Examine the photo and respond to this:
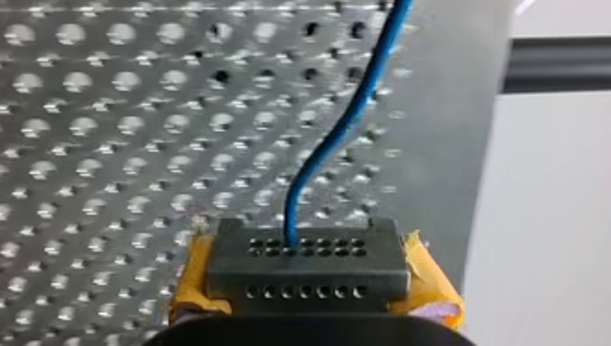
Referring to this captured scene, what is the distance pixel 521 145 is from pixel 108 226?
0.756 feet

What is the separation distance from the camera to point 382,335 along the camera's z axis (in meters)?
0.079

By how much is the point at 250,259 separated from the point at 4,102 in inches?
6.93

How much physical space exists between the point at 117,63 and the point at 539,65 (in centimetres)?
21.1

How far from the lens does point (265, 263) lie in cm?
11.2

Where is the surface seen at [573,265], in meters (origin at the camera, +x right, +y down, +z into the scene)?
(0.176, 0.061, 0.372)

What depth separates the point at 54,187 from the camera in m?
0.254

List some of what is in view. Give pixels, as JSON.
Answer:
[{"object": "blue cable", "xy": [361, 100]}]

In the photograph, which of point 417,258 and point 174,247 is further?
point 174,247

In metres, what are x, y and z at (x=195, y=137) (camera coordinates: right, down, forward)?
(-0.051, -0.016, 0.255)

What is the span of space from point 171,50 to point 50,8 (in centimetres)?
4.9

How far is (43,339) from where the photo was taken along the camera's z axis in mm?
287

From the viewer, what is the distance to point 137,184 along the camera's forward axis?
260 mm

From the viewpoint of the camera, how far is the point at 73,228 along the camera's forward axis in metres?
0.267

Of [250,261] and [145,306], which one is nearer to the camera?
[250,261]

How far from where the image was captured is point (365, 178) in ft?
0.911

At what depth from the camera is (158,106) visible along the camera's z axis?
0.247m

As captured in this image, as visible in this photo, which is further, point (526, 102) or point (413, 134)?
point (526, 102)
